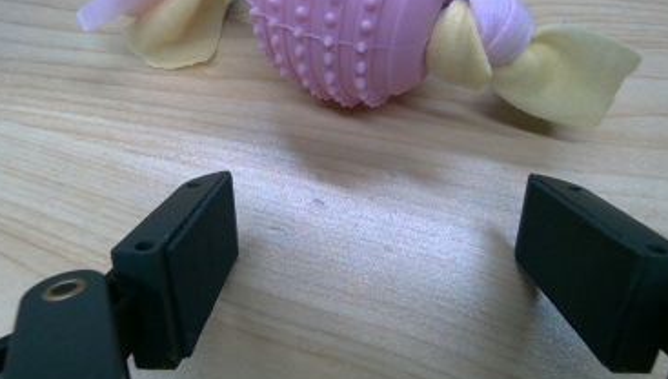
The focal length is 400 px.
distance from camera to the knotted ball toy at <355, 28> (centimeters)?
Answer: Approx. 8.6cm
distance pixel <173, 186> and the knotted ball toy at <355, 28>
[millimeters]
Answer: Approx. 66mm
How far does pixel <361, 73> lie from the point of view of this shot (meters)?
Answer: Approx. 0.095m
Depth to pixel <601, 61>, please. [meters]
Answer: Approx. 0.092m
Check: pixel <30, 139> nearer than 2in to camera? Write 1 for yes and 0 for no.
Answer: 0
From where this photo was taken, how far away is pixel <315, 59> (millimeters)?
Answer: Approx. 95mm
